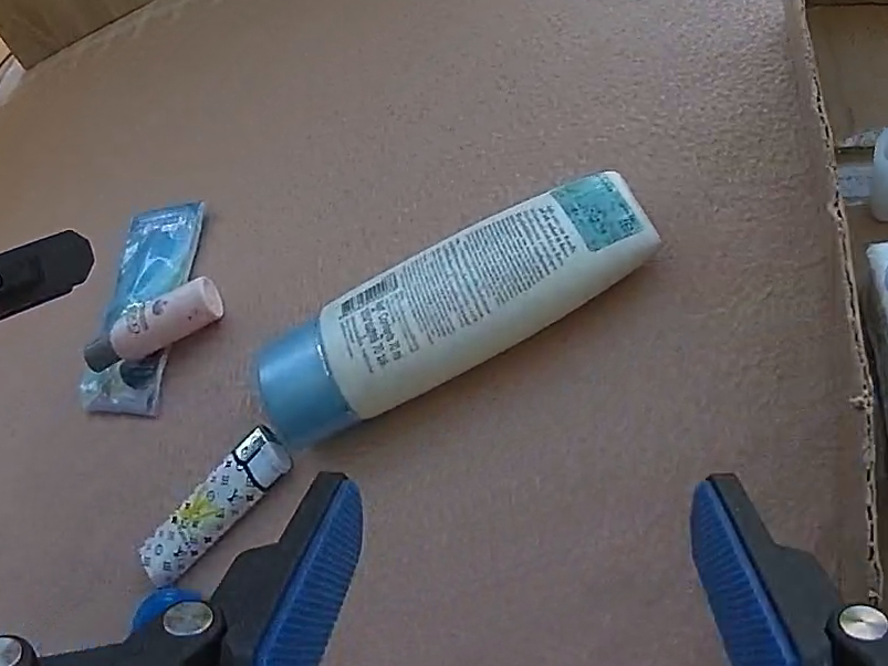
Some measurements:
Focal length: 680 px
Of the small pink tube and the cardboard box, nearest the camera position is the cardboard box.
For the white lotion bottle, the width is 4.3 cm.
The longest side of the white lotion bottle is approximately 14.4 cm.
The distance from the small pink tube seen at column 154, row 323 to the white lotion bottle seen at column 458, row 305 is 14.9 cm.
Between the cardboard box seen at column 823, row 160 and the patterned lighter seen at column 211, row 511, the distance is 23.4 cm.
